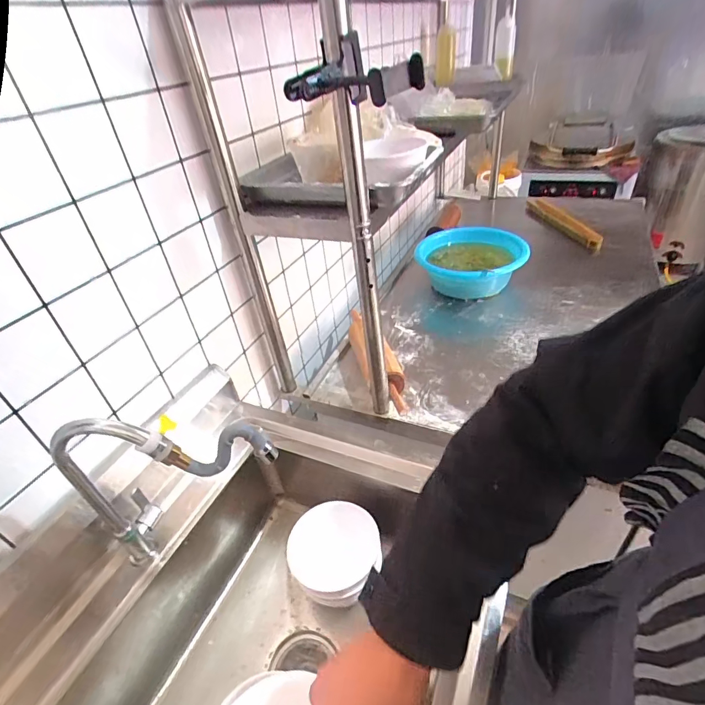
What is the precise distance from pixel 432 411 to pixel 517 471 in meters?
0.619

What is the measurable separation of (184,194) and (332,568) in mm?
674

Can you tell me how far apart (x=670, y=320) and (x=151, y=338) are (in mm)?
701

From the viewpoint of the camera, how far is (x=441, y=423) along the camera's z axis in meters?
0.915

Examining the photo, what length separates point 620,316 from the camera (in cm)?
31.2

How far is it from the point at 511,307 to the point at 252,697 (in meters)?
1.124

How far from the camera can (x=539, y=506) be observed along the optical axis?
34.0 centimetres

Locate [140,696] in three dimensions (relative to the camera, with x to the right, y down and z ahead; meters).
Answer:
(-0.319, 0.516, 0.619)

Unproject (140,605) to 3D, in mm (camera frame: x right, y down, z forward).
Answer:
(-314, 375, 611)

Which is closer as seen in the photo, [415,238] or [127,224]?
[127,224]

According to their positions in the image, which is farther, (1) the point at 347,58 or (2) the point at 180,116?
(2) the point at 180,116

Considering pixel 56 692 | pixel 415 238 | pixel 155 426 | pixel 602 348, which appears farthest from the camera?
pixel 415 238

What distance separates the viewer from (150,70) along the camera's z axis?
2.050 ft

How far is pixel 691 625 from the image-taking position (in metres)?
0.208

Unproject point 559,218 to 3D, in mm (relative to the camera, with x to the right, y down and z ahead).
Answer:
(833, -540, 1659)

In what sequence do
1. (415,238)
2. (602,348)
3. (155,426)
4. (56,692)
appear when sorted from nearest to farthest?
(602,348) → (56,692) → (155,426) → (415,238)

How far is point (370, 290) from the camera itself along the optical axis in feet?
2.494

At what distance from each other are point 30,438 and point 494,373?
0.915 meters

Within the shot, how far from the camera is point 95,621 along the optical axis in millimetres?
682

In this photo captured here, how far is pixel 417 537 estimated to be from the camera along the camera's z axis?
1.140 feet

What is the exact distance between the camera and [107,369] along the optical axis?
0.645 m

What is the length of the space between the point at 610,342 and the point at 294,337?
0.901 metres

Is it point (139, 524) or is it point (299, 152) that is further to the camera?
point (299, 152)
